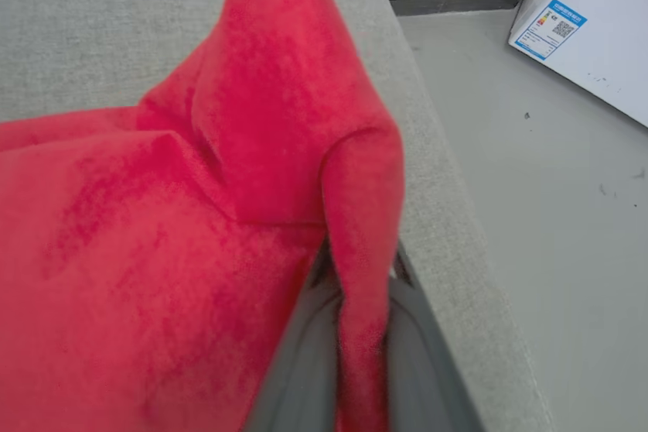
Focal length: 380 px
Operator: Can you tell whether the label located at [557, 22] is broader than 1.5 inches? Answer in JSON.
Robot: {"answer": true}
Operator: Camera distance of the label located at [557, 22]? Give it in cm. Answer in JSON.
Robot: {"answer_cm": 70.6}
